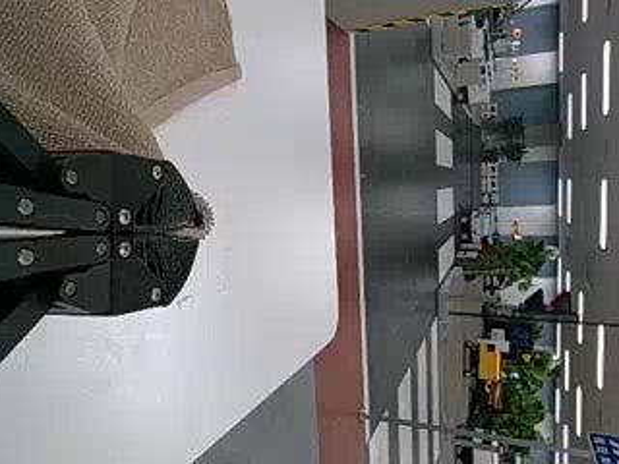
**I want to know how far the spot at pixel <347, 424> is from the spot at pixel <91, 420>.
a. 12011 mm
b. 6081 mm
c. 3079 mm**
c

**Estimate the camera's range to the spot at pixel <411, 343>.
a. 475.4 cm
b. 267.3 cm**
a

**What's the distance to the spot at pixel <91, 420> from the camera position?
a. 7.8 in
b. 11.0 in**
b

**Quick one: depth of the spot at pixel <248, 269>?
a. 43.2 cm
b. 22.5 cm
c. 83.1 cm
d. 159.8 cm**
a

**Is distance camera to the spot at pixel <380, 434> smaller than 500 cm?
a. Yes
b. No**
a

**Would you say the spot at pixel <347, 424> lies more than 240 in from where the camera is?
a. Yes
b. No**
b

